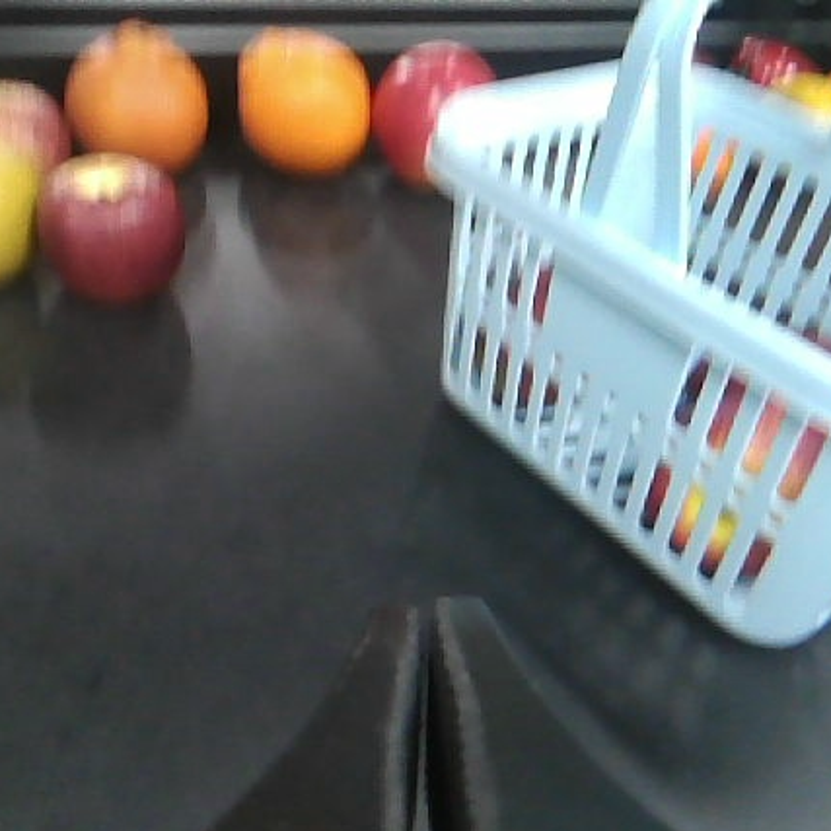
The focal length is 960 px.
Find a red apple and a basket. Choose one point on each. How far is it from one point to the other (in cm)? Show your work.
Red apple: pixel (421, 78), depth ≈ 65.9 cm
Basket: pixel (758, 331), depth ≈ 32.1 cm
Offset across the image ≈ 23.9 cm
Depth offset = 65.9 − 32.1 = 33.8 cm
Total distance = √(offset across the image² + depth offset²) = √(23.9² + 33.8²) = 41.4 cm
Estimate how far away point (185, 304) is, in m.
0.560
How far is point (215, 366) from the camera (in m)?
0.518
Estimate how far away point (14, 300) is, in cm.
54.3
